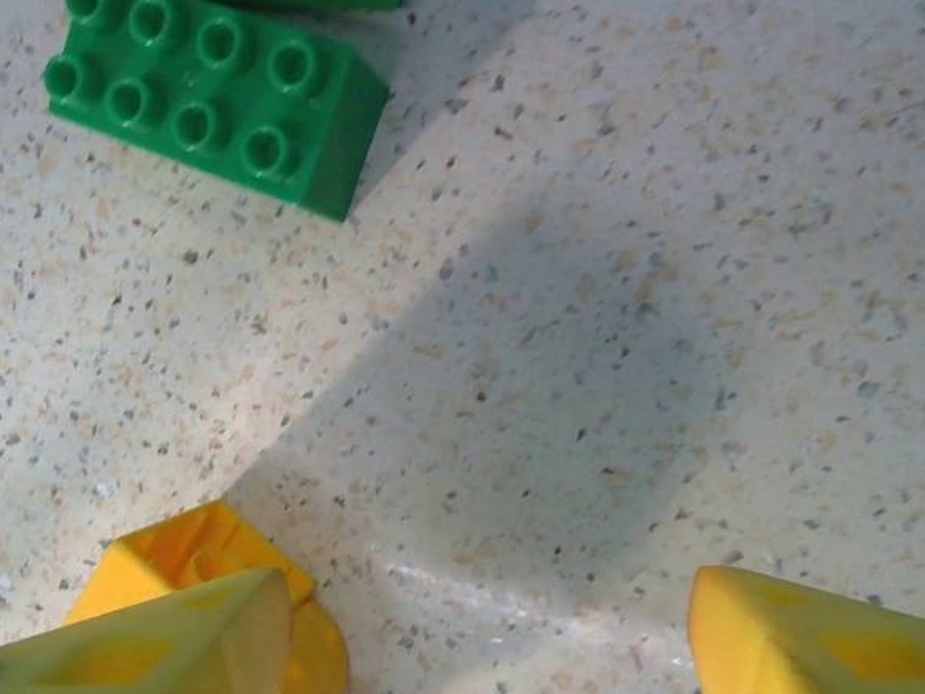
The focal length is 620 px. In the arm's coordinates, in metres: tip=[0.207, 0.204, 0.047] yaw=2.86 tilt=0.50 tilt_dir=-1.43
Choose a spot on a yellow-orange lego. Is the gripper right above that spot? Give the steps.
Yellow-orange lego: pixel (162, 562)
Where the gripper would land: (528, 534)
Gap right in the picture ≈ -0.068 m
Gap up in the picture ≈ -0.002 m
Picture right, in the arm's axes = (cos(yaw), sin(yaw)) = (cos(2.86), sin(2.86)) = (-0.961, 0.278)
Picture up, in the arm's axes = (-sin(yaw), cos(yaw)) = (-0.278, -0.961)
Move = gap right · picture right + gap up · picture up = -0.068 · (-0.961, 0.278) + (-0.002) · (-0.278, -0.961) = (0.066, -0.017) m
Target = tip + move = (0.207, 0.204) + (0.066, -0.017) = (0.273, 0.187) m
Length of the move = √(0.066² + (-0.017)²) = 0.068 m
Lined up (within 0.02 m)? 0.068 ≥ 0.02, so no
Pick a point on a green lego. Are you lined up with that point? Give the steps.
Green lego: pixel (210, 94)
Where the gripper would land: (528, 534)
Gap right in the picture ≈ -0.058 m
Gap up in the picture ≈ 0.089 m
Picture right, in the arm's axes = (cos(yaw), sin(yaw)) = (cos(2.86), sin(2.86)) = (-0.961, 0.278)
Picture up, in the arm's axes = (-sin(yaw), cos(yaw)) = (-0.278, -0.961)
Move = gap right · picture right + gap up · picture up = -0.058 · (-0.961, 0.278) + 0.089 · (-0.278, -0.961) = (0.031, -0.102) m
Target = tip + move = (0.207, 0.204) + (0.031, -0.102) = (0.238, 0.102) m
Length of the move = √(0.031² + (-0.102)²) = 0.107 m
Lined up (within 0.02 m)? 0.107 ≥ 0.02, so no
